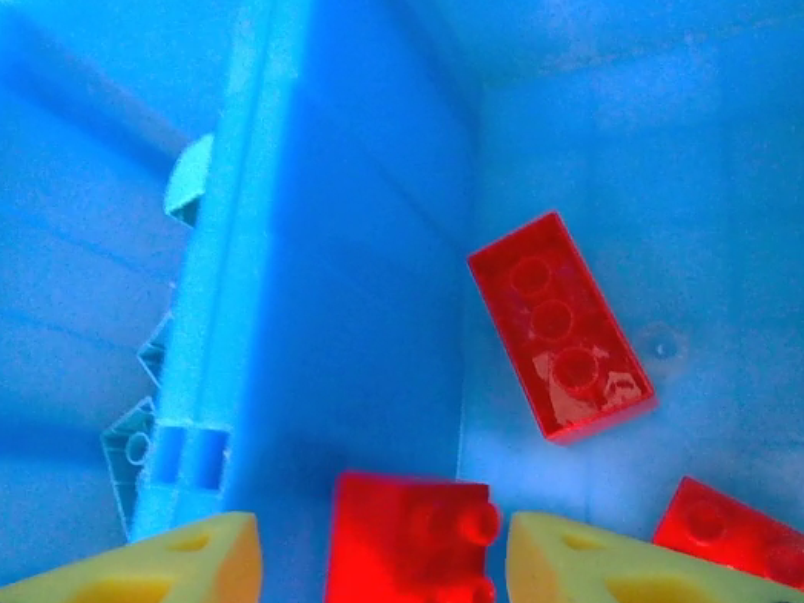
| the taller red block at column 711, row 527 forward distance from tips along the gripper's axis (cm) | 3 |
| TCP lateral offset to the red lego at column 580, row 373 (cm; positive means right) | +6 |
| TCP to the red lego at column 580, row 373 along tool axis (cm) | 8 |
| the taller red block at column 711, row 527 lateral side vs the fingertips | right |
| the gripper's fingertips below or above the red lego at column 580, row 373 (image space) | below |
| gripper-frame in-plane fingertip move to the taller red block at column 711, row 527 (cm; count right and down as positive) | +7, +3 |
